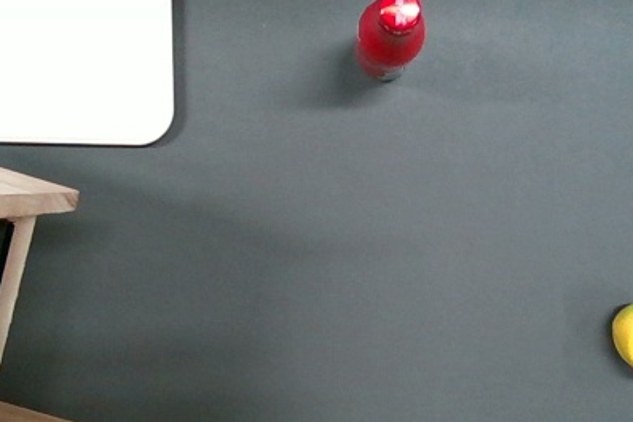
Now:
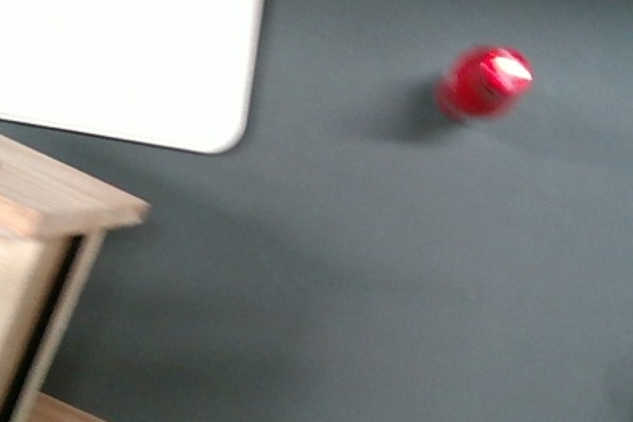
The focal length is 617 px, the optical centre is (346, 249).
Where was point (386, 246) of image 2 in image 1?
[332, 210]
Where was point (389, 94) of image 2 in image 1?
[312, 62]
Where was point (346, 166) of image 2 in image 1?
[281, 138]
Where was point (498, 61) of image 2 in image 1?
[394, 2]
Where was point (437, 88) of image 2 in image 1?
[355, 48]
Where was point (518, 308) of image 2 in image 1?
[470, 252]
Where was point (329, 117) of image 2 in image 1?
[256, 92]
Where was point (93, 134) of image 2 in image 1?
[29, 143]
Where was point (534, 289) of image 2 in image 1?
[483, 231]
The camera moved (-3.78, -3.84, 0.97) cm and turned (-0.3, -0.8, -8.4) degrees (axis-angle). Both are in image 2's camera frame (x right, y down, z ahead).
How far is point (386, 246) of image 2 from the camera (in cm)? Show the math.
Match in image 1: (332, 210)
Lens distortion: small
With the camera's turn undone = (332, 210) rotated by (0.3, 0.8, 8.4) degrees = (347, 206)
Disparity in y = 206 - 246 = -40 px
Pixels from centre = 206 - 249 = -43 px
Depth = (focal length * move down - pixels from centre * move ahead) / disparity = (617 * (-3.84) - (-43) * 0.97) / (-40) = (-2369.28 - (-41.71)) / (-40) = -2327.57 / (-40) = 58.2 cm
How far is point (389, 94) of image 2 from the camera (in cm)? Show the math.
Match in image 1: (312, 62)
Lens distortion: small
With the camera's turn undone = (312, 62) rotated by (0.3, 0.8, 8.4) degrees = (349, 56)
Disparity in x = 349 - 389 = -40 px
Pixels from centre = 349 - 346 = 3 px
Depth = (focal length * move right - pixels from centre * move ahead) / disparity = (617 * (-3.78) - 3 * 0.97) / (-40) = (-2332.26 - 2.91) / (-40) = -2335.17 / (-40) = 58.4 cm
